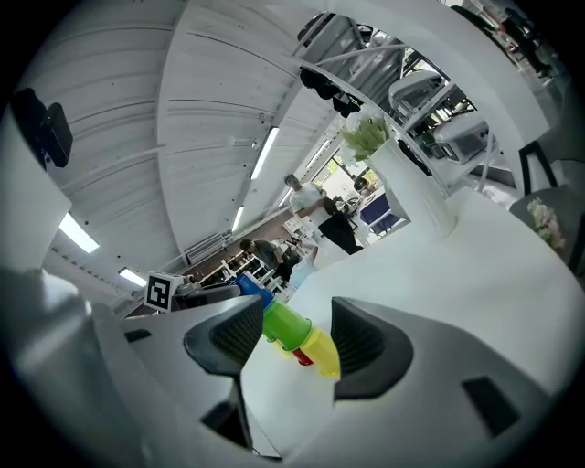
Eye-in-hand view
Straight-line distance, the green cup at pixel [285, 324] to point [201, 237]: four hundred fifty-five centimetres.
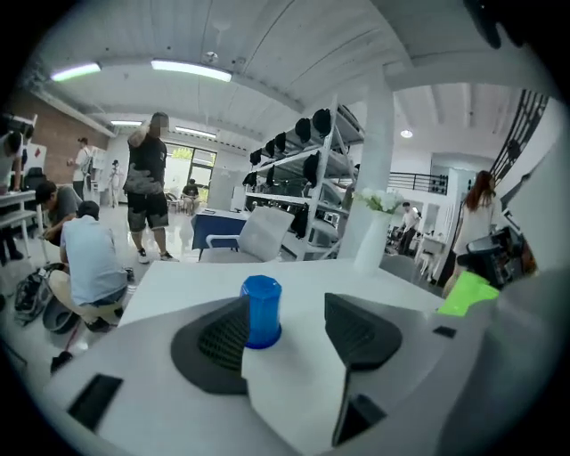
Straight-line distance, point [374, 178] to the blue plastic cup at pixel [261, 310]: one hundred twenty-eight centimetres.
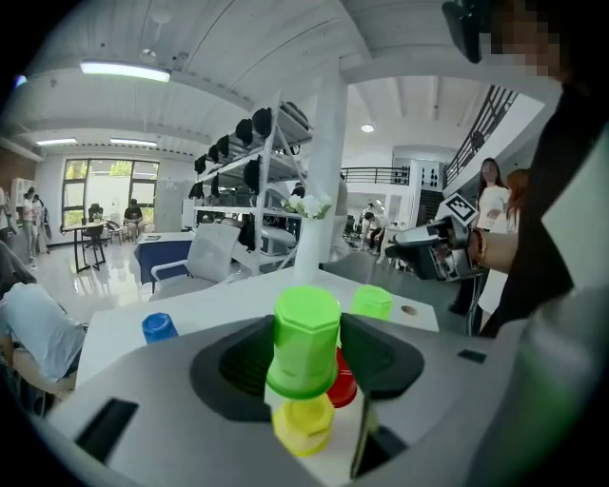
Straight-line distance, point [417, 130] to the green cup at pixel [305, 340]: seven hundred fifty-four centimetres.
